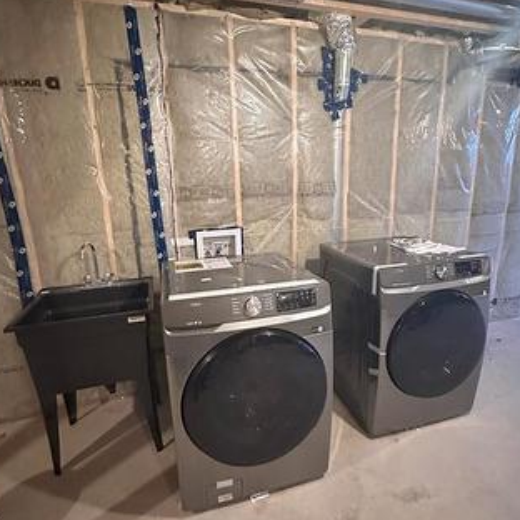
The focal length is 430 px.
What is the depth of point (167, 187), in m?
2.52
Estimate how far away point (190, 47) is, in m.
2.42
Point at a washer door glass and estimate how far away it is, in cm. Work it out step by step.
Position in the image: (254, 397)
Edges: (192, 439), (317, 354)
Span in the image = √((317 - 192)² + (439 - 354)²) = 151 px
Physical span ≈ 62.5 cm
Distance = focal length × physical span / span in the image = 430 × 62.5 / 151 = 178.0 cm
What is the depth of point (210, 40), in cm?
244.6
